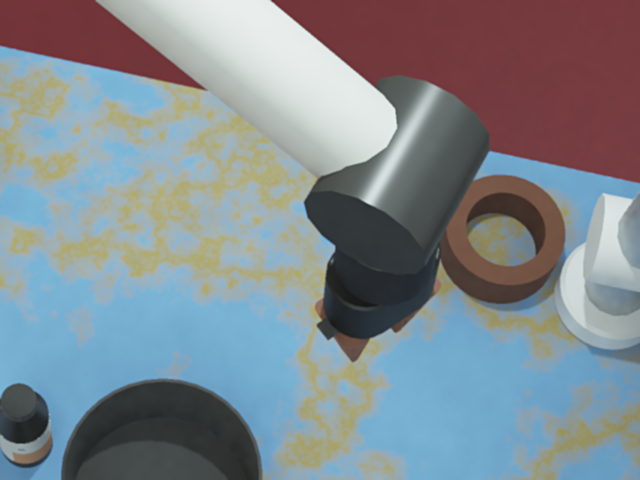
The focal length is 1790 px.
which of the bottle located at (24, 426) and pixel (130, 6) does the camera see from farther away bottle located at (24, 426)
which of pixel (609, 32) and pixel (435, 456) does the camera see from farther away pixel (609, 32)
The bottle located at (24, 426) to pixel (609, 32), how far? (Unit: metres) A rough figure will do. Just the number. 1.7
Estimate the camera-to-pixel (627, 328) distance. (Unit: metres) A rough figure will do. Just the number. 1.7
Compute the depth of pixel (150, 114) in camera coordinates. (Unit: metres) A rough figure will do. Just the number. 1.8
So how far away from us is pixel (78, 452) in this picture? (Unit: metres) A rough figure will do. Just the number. 1.6
